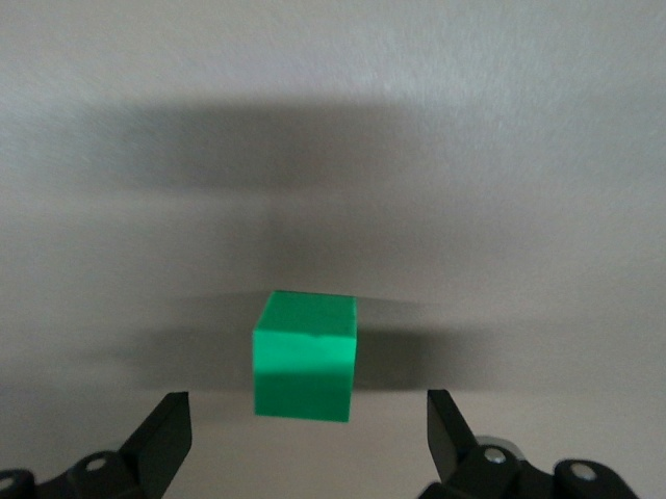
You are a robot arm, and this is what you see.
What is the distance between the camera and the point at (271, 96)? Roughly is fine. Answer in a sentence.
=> The camera's distance to the point at (271, 96) comes out to 6in.
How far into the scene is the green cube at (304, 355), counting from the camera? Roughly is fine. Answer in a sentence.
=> In this image, the depth of the green cube at (304, 355) is roughly 6in.
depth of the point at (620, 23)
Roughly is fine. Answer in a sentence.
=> In camera coordinates, the point at (620, 23) has a depth of 5in.
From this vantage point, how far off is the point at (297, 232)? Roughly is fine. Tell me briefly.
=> Measured from the camera, the point at (297, 232) is 6in away.
